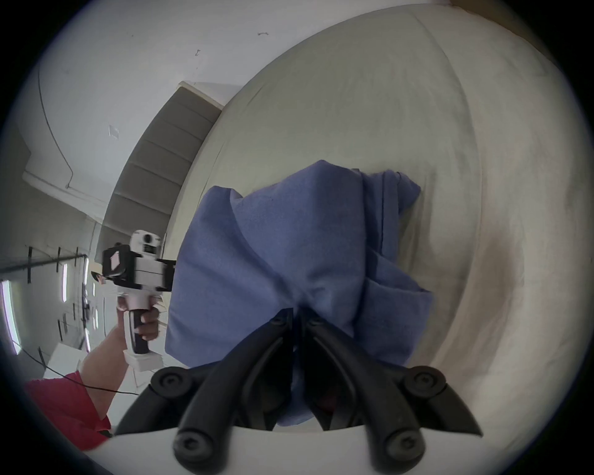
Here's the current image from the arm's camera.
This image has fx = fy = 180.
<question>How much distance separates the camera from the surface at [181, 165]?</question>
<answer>753 mm.</answer>
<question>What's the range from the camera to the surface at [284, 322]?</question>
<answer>84 mm.</answer>
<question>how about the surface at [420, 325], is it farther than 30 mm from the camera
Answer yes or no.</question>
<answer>Yes.</answer>
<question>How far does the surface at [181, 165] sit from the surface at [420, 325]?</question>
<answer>1055 mm.</answer>
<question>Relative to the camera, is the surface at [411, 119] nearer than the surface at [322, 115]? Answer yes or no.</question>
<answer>Yes.</answer>
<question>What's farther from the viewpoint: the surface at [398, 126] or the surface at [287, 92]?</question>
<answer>The surface at [287, 92].</answer>
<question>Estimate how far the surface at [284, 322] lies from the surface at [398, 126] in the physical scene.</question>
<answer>159 mm.</answer>
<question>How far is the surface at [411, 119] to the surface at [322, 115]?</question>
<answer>103 mm.</answer>
